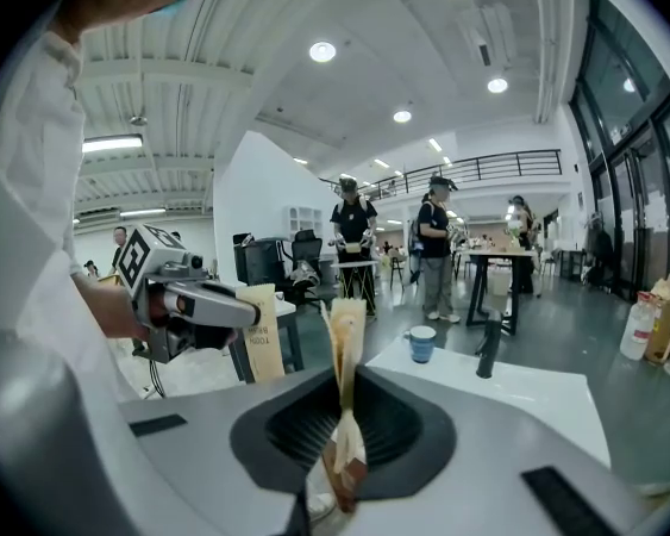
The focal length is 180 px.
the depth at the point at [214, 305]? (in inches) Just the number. 6.5
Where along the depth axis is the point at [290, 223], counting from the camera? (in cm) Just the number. 397.2
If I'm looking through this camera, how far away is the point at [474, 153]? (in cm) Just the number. 440.6
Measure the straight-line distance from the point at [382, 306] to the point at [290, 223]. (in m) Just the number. 2.726
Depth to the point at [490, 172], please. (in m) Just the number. 4.030
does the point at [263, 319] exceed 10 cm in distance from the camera yes
